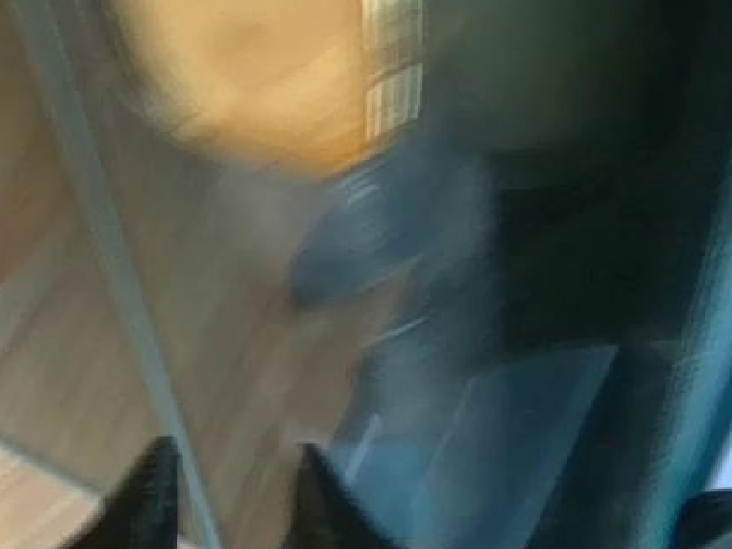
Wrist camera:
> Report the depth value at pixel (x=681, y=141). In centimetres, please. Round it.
9 centimetres
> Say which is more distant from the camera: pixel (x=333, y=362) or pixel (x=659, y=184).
Pixel (x=333, y=362)
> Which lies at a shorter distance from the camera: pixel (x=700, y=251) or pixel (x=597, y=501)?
Pixel (x=700, y=251)
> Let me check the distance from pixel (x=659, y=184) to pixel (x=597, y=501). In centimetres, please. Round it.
5 centimetres
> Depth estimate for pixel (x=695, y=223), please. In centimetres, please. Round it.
10 centimetres
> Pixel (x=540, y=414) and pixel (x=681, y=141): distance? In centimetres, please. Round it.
5 centimetres
